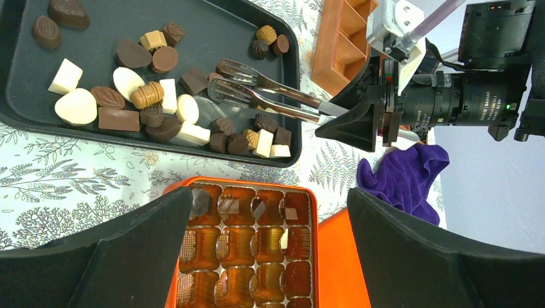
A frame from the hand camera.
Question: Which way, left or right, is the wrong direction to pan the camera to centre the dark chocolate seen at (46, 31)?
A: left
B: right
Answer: B

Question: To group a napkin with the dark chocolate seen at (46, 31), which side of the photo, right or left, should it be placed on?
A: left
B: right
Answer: A

